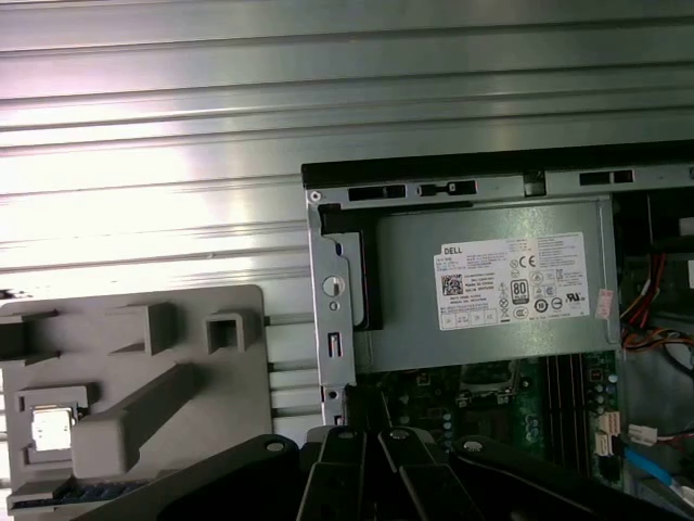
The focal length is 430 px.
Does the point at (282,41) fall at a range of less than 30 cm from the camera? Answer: No.
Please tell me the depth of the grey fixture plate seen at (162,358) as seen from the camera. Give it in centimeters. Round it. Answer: 36 cm.
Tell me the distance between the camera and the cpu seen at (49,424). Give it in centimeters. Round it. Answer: 34 cm.
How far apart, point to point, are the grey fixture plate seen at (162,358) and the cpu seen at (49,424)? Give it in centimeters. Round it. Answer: 10 cm.
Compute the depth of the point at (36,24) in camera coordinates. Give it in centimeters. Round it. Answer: 36 cm.
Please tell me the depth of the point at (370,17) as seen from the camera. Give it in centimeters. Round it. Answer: 37 cm.
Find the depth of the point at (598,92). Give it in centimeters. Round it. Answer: 37 cm.
